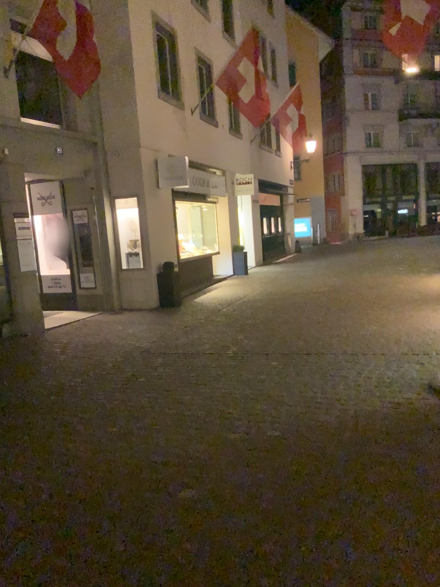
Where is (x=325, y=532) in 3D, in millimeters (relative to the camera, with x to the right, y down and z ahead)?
(502, 1155, 2295)

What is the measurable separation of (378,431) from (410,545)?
3.84 feet

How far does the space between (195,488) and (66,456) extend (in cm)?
117

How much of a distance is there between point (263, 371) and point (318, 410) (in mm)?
1196

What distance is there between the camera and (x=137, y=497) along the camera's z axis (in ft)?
9.26

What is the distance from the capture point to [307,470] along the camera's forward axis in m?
2.88

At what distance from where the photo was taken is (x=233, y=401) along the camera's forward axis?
4191 mm

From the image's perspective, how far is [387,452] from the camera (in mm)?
2975

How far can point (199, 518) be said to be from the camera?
8.36ft

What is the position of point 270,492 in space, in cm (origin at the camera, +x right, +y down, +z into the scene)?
(28, 114, 269)

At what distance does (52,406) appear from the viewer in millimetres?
4641

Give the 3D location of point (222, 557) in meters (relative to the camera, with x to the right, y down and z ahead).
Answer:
(0.01, 1.23, 2.22)

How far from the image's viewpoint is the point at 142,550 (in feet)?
7.70

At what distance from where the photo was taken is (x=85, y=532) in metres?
2.56

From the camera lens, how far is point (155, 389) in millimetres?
4762
